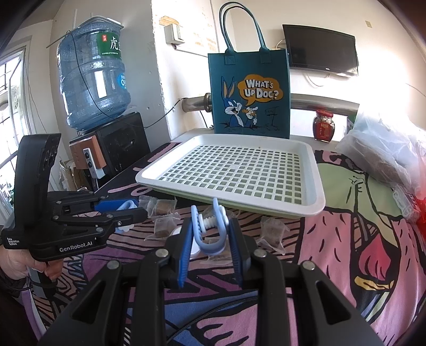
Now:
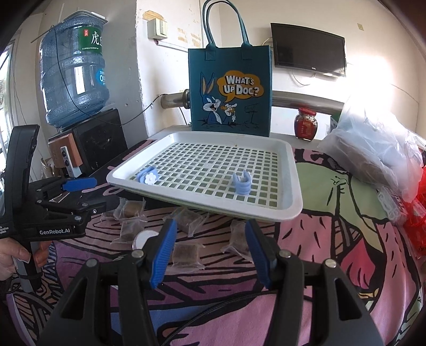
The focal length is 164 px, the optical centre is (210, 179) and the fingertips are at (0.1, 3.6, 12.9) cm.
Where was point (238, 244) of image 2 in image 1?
[269, 238]
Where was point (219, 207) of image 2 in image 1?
[249, 204]
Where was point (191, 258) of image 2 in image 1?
[226, 251]
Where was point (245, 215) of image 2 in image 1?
[274, 211]
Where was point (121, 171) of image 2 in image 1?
[149, 172]
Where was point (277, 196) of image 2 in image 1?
[301, 194]
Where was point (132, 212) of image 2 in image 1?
[165, 210]
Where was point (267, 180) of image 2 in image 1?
[291, 179]
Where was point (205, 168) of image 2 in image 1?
[232, 168]
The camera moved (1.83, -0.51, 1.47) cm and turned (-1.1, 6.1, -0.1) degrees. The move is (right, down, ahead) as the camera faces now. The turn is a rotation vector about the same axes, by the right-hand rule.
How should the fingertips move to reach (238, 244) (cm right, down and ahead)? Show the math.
Same point in image 1: (269, 238)
Lens distortion: too large to triangulate
Depth by eye ≈ 15.6 cm
Right of the camera ≈ 2.8 cm
Down from the camera ≈ 6.6 cm
From the fingertips = (right, down, depth) - fingertips = (2.8, 6.6, 15.6) - (0.1, 3.6, 12.9) = (2.7, 3.0, 2.7) cm
Would the fingertips close on that exact spot? no
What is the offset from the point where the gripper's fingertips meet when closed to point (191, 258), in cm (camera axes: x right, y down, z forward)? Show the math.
Same point in image 1: (226, 251)
Lens distortion: too large to triangulate
Depth by eye ≈ 14.5 cm
Right of the camera ≈ -1.9 cm
Down from the camera ≈ 7.6 cm
From the fingertips = (right, down, depth) - fingertips = (-1.9, 7.6, 14.5) - (0.1, 3.6, 12.9) = (-2.0, 4.0, 1.6) cm
Would the fingertips close on that exact spot? no
